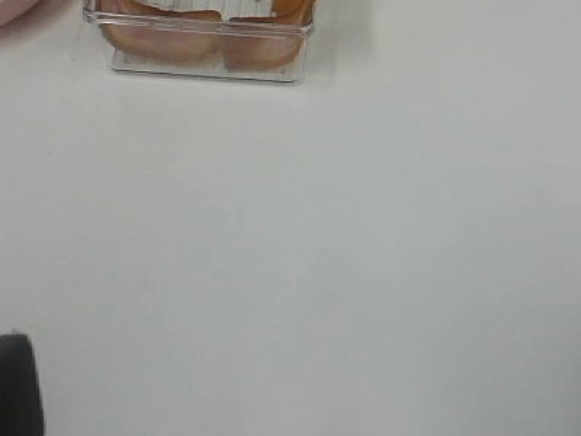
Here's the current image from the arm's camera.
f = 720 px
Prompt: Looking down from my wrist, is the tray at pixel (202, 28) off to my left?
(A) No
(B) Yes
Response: B

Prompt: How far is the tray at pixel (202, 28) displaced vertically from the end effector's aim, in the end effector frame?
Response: up by 0.6 centimetres

